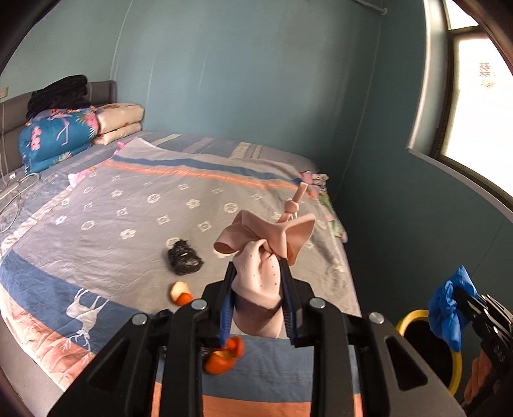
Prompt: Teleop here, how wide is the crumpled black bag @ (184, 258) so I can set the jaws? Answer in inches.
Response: Approximately 2.9 in

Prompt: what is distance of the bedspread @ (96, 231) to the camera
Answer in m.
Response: Approximately 0.440 m

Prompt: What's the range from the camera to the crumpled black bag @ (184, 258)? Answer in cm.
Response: Approximately 40.6 cm

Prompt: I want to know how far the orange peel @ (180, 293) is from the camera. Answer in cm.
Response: Approximately 35.5 cm

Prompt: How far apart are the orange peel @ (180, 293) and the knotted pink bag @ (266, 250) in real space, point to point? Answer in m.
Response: Approximately 0.318 m

